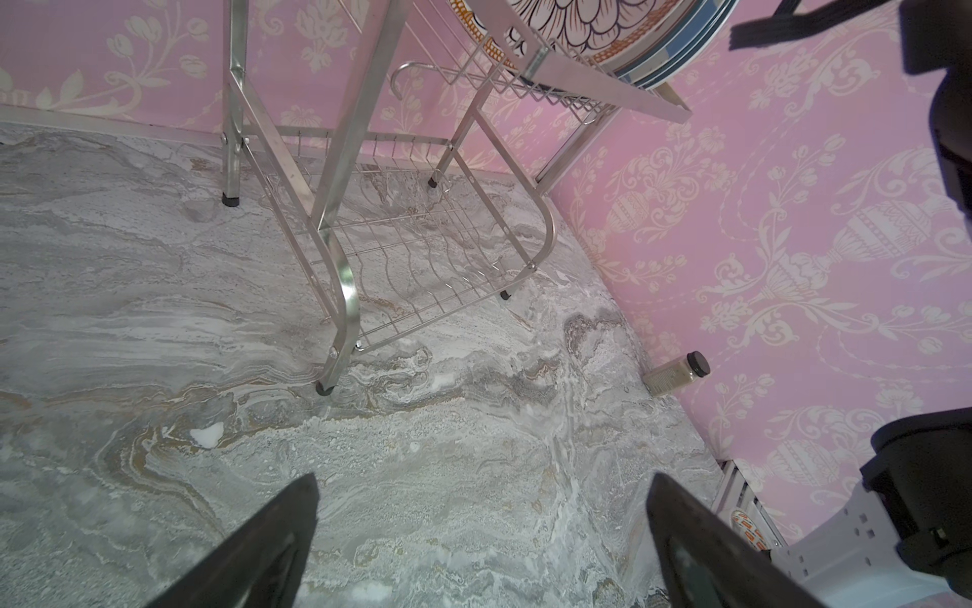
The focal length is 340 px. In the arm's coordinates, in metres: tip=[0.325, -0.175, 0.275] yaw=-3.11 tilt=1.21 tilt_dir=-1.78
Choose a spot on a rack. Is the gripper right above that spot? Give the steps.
Rack: at (406, 245)
Spot straight below the gripper: (297, 561)
Gap right in the picture ≈ 0.040 m
Gap up in the picture ≈ 0.353 m
Picture right, in the arm's axes = (cos(yaw), sin(yaw)) = (cos(-3.11), sin(-3.11)) = (-1.000, -0.032)
Picture up, in the arm's axes = (-sin(yaw), cos(yaw)) = (0.032, -1.000)
Move = gap right * picture right + gap up * picture up = 0.040 * (-1.000, -0.032) + 0.353 * (0.032, -1.000) = (-0.029, -0.354) m
Target = tip + move = (0.325, -0.175) + (-0.029, -0.354) = (0.296, -0.529) m
Distance to move = sqrt((-0.029)^2 + (-0.354)^2) = 0.355 m
Lined up (within 0.02 m)? 0.355 >= 0.02, so no
